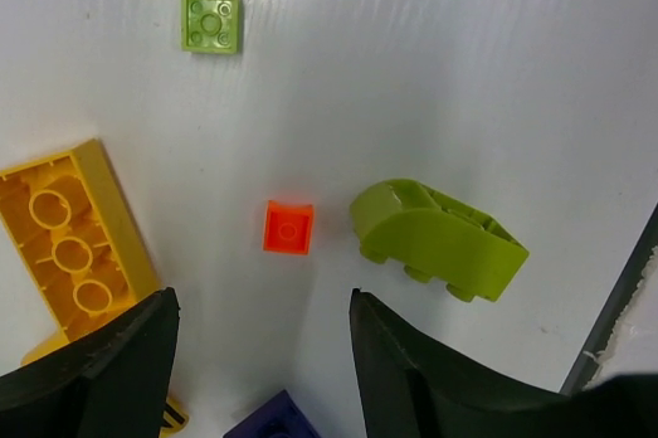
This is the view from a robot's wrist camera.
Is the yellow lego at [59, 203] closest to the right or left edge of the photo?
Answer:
left
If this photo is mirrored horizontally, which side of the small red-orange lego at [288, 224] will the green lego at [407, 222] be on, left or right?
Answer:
left
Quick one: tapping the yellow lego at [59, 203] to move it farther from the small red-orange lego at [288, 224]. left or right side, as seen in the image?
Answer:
right
